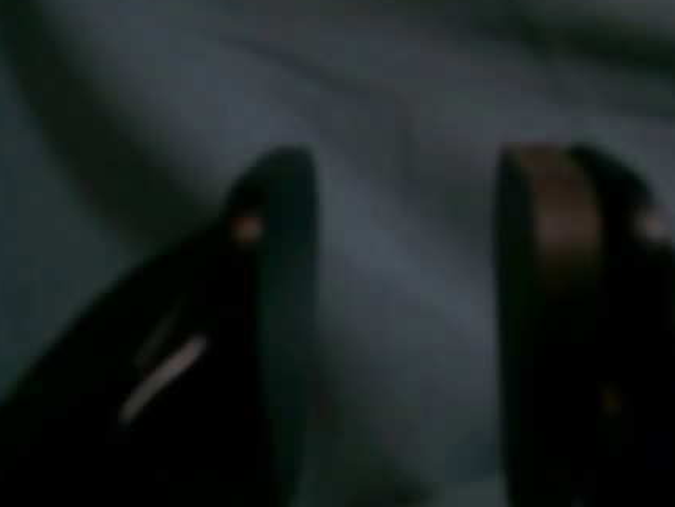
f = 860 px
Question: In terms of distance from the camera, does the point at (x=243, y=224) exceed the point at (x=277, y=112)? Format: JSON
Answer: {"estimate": false}

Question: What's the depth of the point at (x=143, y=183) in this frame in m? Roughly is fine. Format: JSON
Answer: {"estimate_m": 0.25}

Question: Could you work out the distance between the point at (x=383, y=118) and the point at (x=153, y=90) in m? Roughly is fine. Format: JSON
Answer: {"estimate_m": 0.07}

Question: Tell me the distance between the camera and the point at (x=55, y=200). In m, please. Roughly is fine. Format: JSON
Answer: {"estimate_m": 0.26}

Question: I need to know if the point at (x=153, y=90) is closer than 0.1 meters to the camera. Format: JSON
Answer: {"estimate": false}

